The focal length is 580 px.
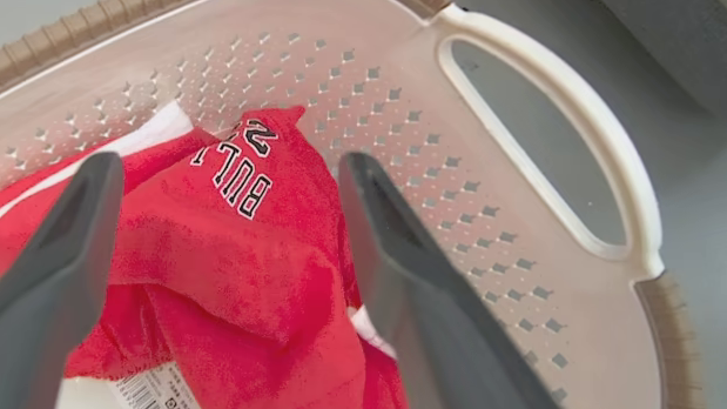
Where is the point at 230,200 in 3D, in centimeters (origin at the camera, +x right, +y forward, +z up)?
(-5.4, 23.4, 0.1)

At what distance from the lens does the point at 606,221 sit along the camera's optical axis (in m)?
0.406

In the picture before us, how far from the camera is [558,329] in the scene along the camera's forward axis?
9.78 inches

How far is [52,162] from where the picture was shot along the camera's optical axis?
0.734 feet

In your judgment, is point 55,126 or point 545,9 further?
point 545,9

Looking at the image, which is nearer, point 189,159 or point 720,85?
point 189,159

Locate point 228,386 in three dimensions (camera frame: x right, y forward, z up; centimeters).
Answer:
(-5.1, 21.9, -6.8)

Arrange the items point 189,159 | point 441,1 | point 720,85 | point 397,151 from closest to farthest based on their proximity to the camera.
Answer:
1. point 441,1
2. point 189,159
3. point 397,151
4. point 720,85

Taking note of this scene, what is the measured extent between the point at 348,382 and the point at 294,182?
93 millimetres

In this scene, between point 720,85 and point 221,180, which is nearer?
point 221,180

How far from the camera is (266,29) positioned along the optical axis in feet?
0.754

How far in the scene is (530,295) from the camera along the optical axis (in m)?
0.257

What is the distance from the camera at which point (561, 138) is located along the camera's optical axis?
1.342 feet

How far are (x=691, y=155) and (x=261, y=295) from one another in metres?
0.356

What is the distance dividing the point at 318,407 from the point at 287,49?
0.145 meters

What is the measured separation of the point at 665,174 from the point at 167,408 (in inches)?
13.98

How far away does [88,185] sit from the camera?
8.6cm

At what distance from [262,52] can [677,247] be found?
0.319m

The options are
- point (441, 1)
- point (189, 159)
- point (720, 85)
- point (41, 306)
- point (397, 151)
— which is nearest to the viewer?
point (41, 306)

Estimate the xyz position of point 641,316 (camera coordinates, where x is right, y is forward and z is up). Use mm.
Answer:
(92, 220, -37)

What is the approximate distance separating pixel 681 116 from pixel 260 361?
364mm

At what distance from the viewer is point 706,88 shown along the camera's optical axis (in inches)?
14.59

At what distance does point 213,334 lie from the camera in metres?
0.220
